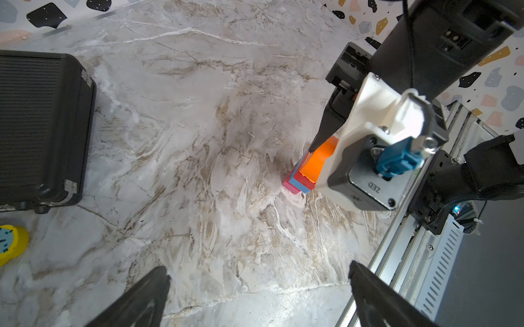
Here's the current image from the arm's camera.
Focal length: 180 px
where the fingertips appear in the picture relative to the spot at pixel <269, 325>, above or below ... Above.
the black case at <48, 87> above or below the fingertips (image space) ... Above.
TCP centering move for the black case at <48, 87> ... Left by 0.287 metres, then up by 0.069 metres.
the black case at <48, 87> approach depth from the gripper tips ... 0.209 metres.
